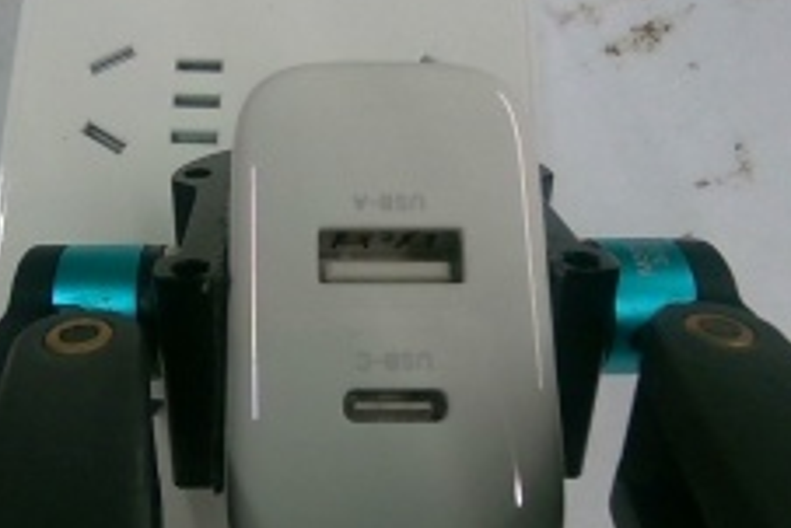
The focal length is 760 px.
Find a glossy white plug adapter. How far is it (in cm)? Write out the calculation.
Position in the image: (393, 438)
Edges: (232, 337), (547, 337)
Span in the image = 547 - 232 = 315 px
Physical span ≈ 3.3 cm
Distance from the camera = focal length × physical span / span in the image = 760 × 3.3 / 315 = 8.0 cm
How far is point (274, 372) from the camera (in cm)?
7.8
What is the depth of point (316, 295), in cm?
8.0
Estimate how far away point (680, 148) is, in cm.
15.3
